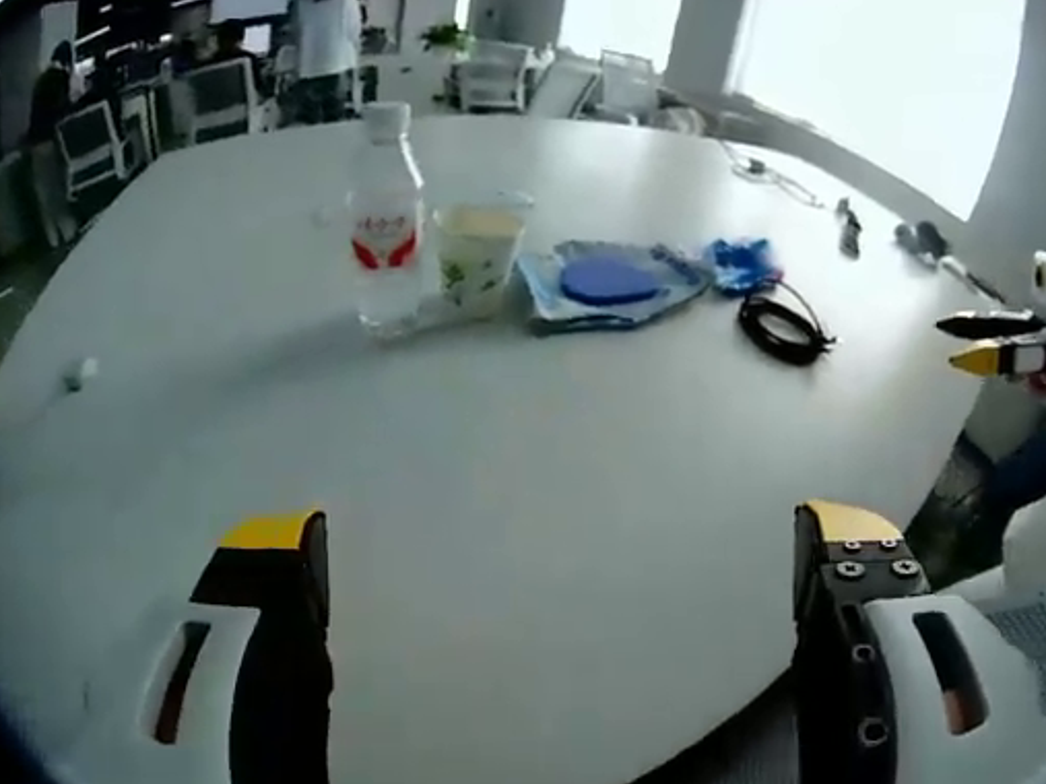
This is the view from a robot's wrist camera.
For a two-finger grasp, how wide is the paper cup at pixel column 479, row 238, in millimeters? ~61 millimeters.
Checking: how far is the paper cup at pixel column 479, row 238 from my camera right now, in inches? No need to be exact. ~13 inches.
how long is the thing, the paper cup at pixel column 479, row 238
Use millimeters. ~97 millimeters.
